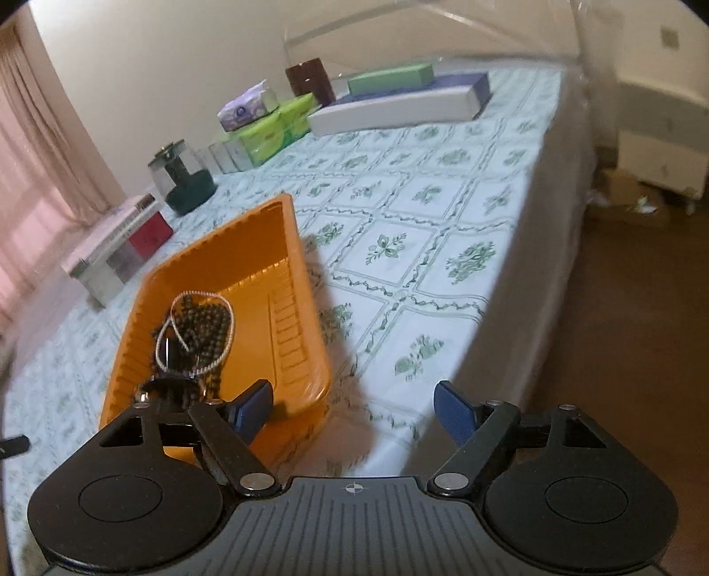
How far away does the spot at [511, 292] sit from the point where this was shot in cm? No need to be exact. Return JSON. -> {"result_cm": 27}
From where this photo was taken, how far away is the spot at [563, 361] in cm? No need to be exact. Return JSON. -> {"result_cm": 65}
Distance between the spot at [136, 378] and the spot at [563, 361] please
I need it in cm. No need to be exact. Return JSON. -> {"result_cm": 80}
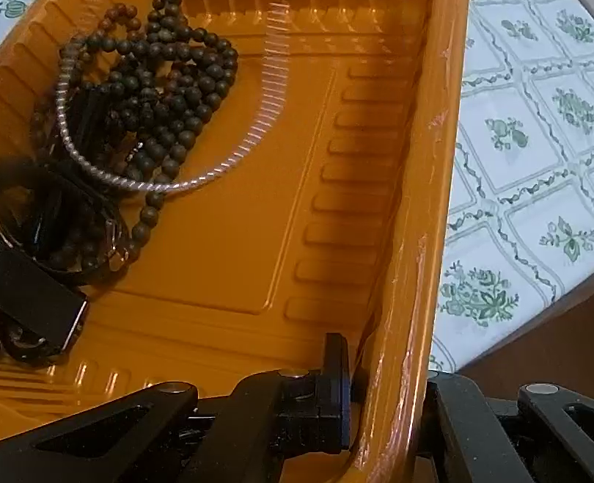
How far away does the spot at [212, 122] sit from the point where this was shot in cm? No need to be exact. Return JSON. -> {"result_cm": 24}
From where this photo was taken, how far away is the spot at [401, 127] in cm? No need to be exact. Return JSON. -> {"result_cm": 19}
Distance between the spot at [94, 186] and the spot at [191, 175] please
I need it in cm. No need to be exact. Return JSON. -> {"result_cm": 4}
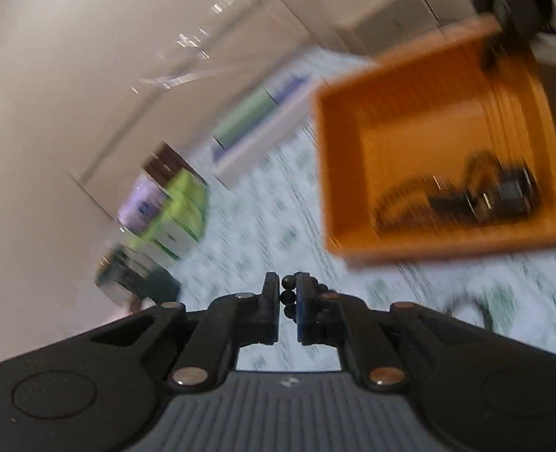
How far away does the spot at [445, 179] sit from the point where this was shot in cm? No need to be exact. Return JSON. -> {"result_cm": 33}
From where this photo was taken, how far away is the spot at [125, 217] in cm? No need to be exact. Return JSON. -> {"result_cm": 77}
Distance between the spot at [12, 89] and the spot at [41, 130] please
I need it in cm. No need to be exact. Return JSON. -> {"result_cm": 35}
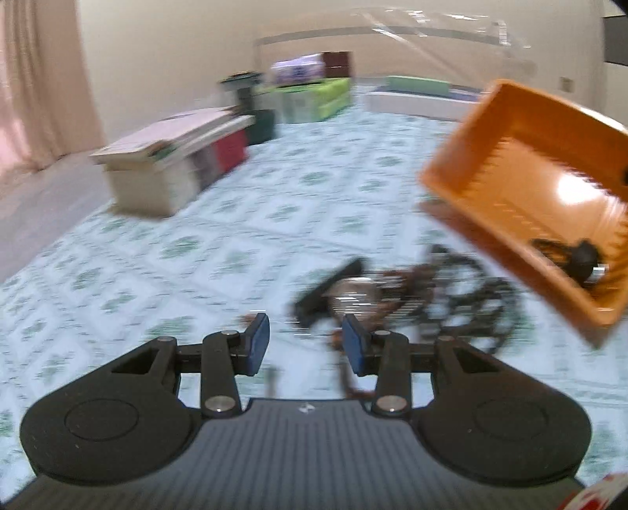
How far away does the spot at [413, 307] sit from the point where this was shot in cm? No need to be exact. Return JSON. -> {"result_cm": 19}
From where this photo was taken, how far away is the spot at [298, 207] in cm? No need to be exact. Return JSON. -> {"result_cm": 35}
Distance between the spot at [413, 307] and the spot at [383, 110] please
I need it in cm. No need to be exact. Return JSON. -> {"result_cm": 64}
